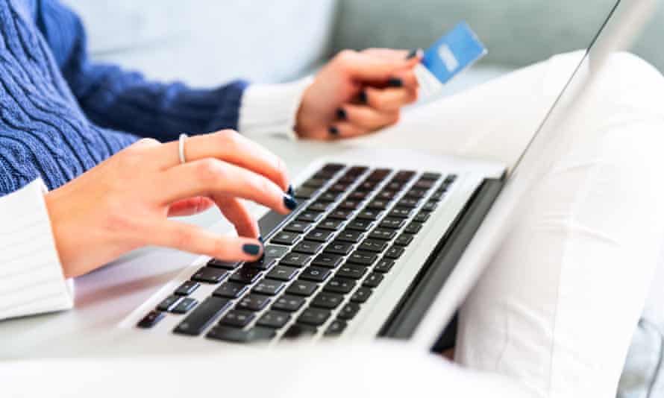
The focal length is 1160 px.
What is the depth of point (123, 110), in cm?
117.2
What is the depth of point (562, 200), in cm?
81.2
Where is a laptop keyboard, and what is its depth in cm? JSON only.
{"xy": [312, 258], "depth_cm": 77.8}
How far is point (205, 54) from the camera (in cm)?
151.7
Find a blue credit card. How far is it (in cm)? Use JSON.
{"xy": [453, 53], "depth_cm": 105.0}
